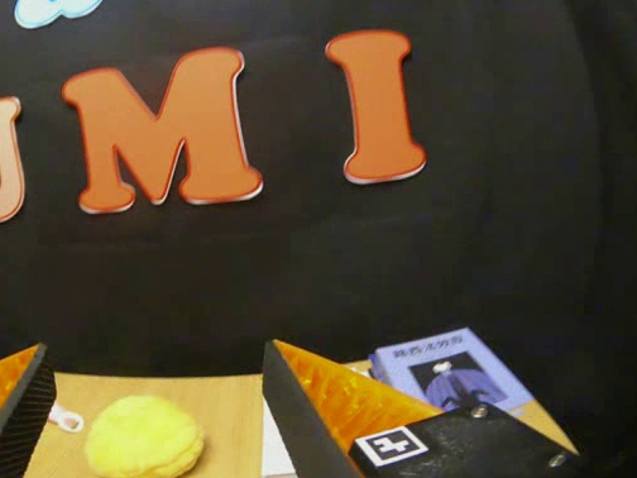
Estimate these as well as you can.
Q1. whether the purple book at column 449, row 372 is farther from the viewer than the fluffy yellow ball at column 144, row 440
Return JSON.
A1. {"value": true}

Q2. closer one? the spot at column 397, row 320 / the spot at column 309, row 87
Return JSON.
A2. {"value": "spot at column 309, row 87"}

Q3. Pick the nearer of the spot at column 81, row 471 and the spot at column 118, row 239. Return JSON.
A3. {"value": "spot at column 81, row 471"}

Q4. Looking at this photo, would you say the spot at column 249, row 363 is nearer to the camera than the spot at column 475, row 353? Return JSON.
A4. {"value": false}

